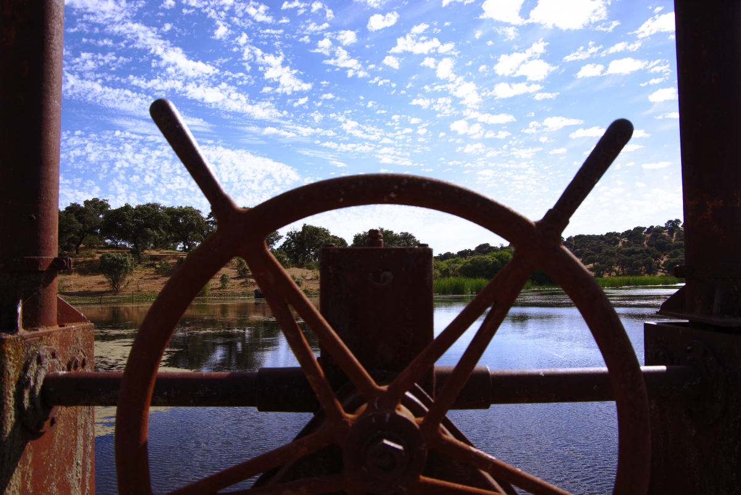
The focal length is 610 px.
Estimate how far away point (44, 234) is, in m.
0.855
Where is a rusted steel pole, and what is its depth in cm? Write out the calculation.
Location: (299, 388)
Edges: (41, 392), (699, 384)
Apparent size = √((699 - 41)² + (392 - 384)²) = 658 px
True size ≈ 89.0 cm
Depth = focal length · true size / apparent size = 610 · 89.0 / 658 = 82.5 cm
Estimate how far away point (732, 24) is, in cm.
86.0
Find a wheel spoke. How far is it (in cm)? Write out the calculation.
Location: (479, 342)
Edges: (427, 431), (525, 254)
Apparent size = √((525 - 427)² + (431 - 254)²) = 202 px
True size ≈ 25.1 cm
Depth = focal length · true size / apparent size = 610 · 25.1 / 202 = 75.8 cm
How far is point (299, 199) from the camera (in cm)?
75.5
